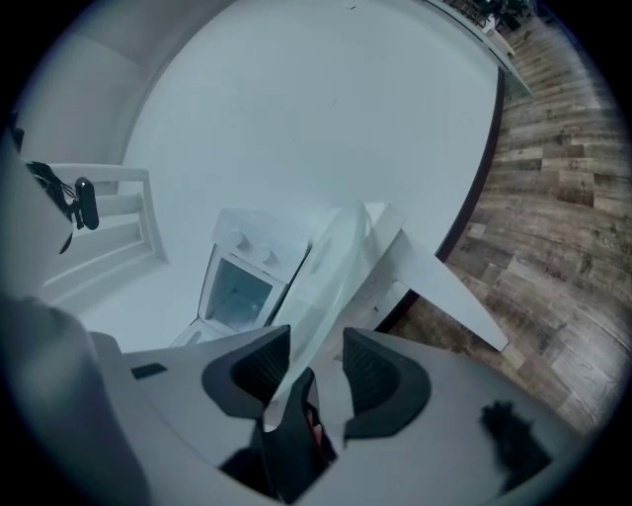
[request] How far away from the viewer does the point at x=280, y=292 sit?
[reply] Close to 415 mm.
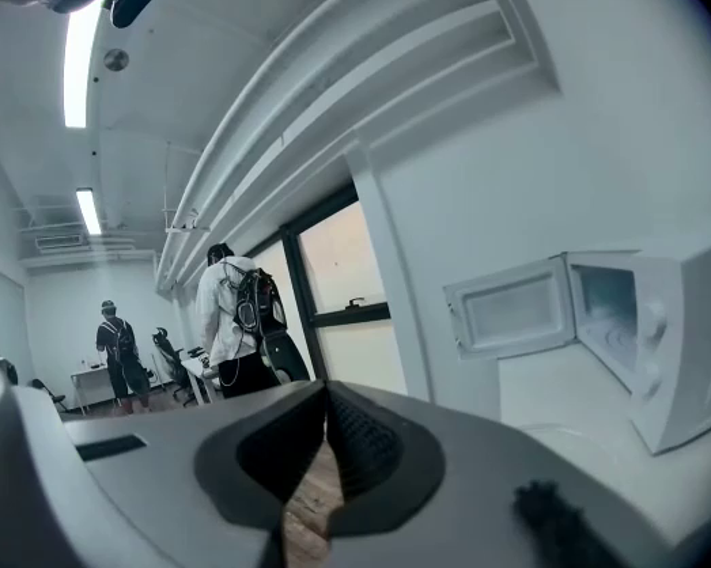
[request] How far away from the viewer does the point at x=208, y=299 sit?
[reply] Close to 1001 mm.
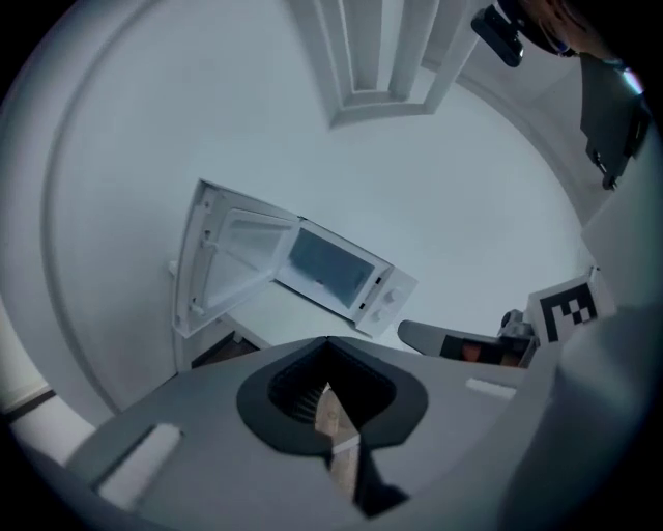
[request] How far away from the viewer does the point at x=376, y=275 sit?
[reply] Close to 491 mm.
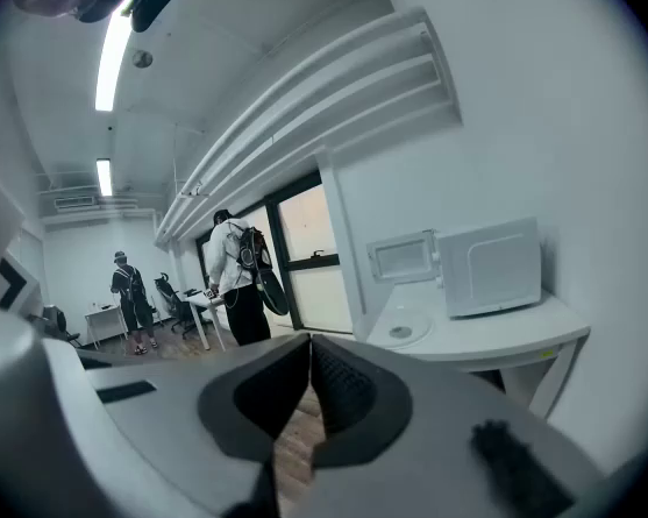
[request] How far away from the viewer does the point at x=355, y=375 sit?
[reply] Close to 70 mm.
